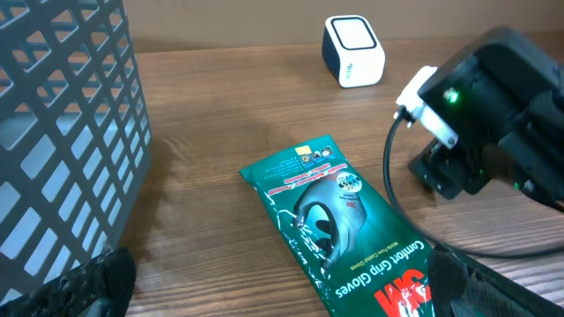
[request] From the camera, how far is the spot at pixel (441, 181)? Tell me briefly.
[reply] 33.1 centimeters, roughly.
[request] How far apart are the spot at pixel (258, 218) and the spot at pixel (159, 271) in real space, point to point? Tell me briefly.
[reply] It's about 11.3 centimeters.
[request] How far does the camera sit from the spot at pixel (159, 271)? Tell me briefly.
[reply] Maybe 28.2 centimeters.
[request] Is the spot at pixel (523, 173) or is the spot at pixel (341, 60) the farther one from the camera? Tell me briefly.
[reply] The spot at pixel (341, 60) sits farther back.
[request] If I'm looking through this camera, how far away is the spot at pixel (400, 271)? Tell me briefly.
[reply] It's roughly 27.7 centimeters from the lens.
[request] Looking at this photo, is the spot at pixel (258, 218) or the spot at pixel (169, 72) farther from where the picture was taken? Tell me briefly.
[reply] The farther one is the spot at pixel (169, 72).
